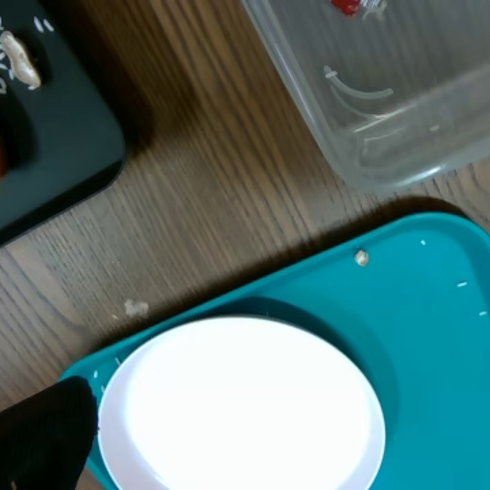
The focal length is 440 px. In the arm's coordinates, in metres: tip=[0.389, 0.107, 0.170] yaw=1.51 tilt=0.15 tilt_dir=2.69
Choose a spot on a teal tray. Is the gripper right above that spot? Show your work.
Teal tray: at (417, 312)
Spot straight below the gripper: (291, 210)
Gap right in the picture ≈ 0.081 m
Gap up in the picture ≈ -0.066 m
Picture right, in the arm's axes = (cos(yaw), sin(yaw)) = (cos(1.51), sin(1.51)) = (0.061, 0.998)
Picture up, in the arm's axes = (-sin(yaw), cos(yaw)) = (-0.998, 0.061)
Move = gap right × picture right + gap up × picture up = 0.081 × (0.061, 0.998) + (-0.066) × (-0.998, 0.061) = (0.071, 0.077) m
New position = tip + move = (0.389, 0.107) + (0.071, 0.077) = (0.460, 0.184) m
Length of the move = √(0.071² + 0.077²) = 0.105 m
Lined up (within 0.02 m)? 0.105 ≥ 0.02, so no
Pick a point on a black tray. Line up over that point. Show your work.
Black tray: at (56, 123)
Spot straight below the gripper: (291, 210)
Gap right in the picture ≈ -0.128 m
Gap up in the picture ≈ 0.049 m
Picture right, in the arm's axes = (cos(yaw), sin(yaw)) = (cos(1.51), sin(1.51)) = (0.061, 0.998)
Picture up, in the arm's axes = (-sin(yaw), cos(yaw)) = (-0.998, 0.061)
Move = gap right × picture right + gap up × picture up = -0.128 × (0.061, 0.998) + 0.049 × (-0.998, 0.061) = (-0.057, -0.125) m
New position = tip + move = (0.389, 0.107) + (-0.057, -0.125) = (0.332, -0.018) m
Length of the move = √((-0.057)² + (-0.125)²) = 0.137 m
Lined up already (within 0.02 m)? 0.137 ≥ 0.02, so no
